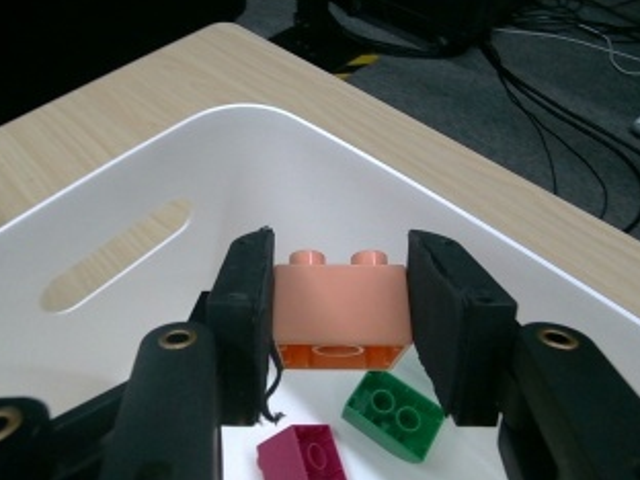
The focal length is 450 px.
The real width of the green brick at (392, 415) is roughly 47 mm.
The segment joining the orange brick at (341, 298) and the green brick at (392, 415) has a length of 168 mm.
The segment joining the magenta brick at (306, 454) and the white bin at (76, 329) has a length of 133 mm.
